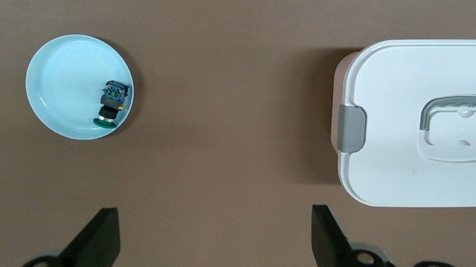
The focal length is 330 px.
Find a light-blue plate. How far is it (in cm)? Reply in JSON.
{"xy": [68, 73], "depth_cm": 57.3}
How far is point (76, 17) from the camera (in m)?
0.558
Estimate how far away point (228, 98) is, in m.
0.587
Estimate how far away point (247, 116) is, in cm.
59.4
